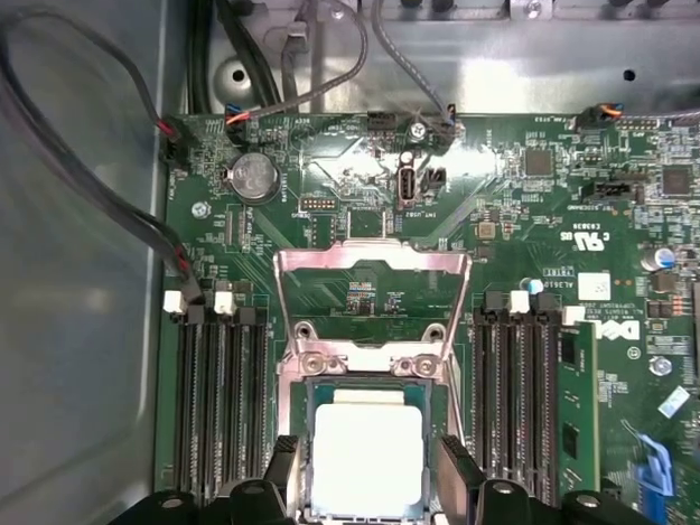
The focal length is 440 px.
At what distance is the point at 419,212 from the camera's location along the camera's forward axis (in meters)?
0.191

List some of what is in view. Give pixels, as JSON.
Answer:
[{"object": "cpu cover", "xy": [373, 259]}]

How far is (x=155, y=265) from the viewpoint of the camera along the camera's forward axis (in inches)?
7.43

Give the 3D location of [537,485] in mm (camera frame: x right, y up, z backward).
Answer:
(76, -90, -177)

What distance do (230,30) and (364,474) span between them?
0.212 metres

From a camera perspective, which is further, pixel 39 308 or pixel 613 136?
pixel 613 136

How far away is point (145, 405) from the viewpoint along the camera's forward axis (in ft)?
0.598

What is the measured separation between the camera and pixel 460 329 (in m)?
0.185

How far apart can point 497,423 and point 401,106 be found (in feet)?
0.478

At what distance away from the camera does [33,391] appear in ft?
0.400

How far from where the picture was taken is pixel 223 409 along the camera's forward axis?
18.5 centimetres

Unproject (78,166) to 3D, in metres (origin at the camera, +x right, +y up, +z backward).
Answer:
(-0.072, 0.026, -0.116)

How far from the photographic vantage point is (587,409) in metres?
0.155

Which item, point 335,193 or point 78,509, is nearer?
point 78,509

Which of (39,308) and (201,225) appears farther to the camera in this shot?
(201,225)

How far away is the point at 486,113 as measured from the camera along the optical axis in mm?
194

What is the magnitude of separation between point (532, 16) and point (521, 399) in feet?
0.579

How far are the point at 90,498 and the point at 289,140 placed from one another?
0.510ft
